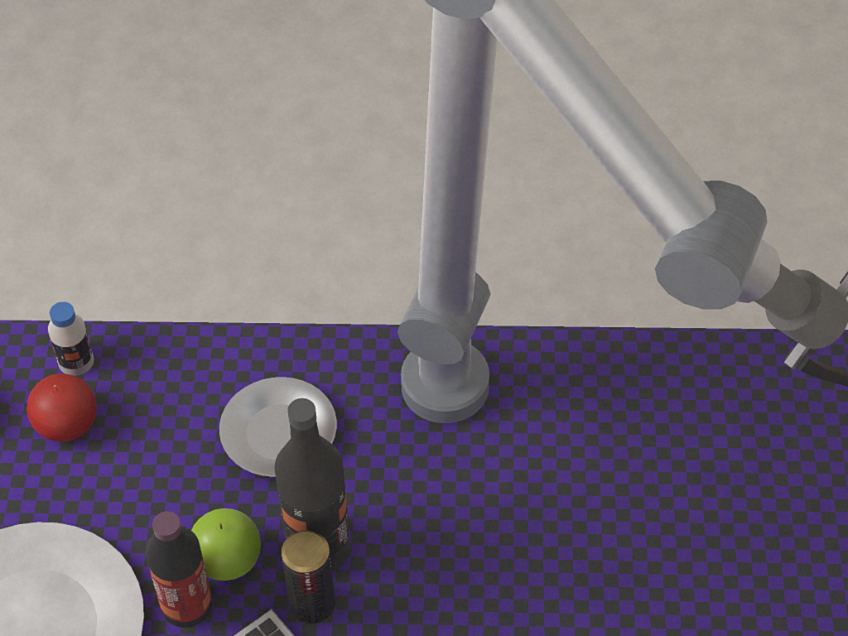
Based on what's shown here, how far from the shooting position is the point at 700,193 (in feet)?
5.847

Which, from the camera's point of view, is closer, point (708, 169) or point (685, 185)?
point (685, 185)

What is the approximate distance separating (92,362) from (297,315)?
1091 mm

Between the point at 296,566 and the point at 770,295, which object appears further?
the point at 296,566

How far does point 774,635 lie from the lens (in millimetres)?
2194

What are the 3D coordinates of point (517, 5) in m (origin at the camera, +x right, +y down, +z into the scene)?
(0.086, -0.287, 1.753)

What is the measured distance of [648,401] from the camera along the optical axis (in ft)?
7.817

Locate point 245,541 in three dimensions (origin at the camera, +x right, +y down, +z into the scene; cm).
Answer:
(-20.6, 25.7, 220.0)

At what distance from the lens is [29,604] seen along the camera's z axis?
2.227m

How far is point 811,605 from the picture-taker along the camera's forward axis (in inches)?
87.23

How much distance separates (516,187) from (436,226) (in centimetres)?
159.7

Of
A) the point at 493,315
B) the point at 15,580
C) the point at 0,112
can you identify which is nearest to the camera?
the point at 15,580

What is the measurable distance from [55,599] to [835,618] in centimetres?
90.7

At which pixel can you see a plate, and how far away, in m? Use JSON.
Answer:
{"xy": [267, 421], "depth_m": 2.369}

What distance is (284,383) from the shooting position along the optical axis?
2.388 m

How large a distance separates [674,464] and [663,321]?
1.167m

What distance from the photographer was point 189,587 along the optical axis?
2.139 m

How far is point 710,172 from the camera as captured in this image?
144.79 inches
